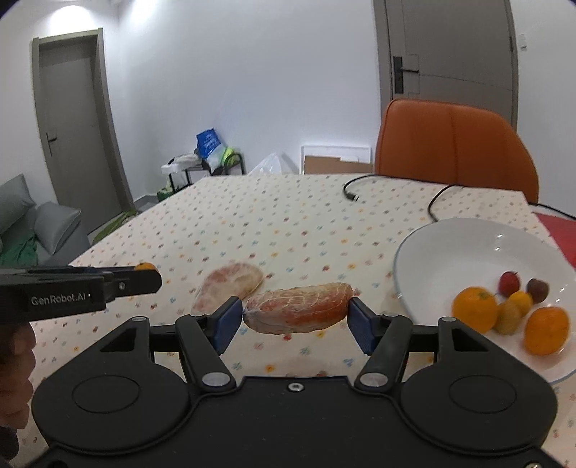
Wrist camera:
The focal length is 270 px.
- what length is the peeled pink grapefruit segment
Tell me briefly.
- Maybe 5.1 centimeters.
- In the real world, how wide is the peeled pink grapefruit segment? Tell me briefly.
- About 2.2 centimeters.
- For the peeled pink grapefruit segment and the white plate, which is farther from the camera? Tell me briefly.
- The farther one is the white plate.
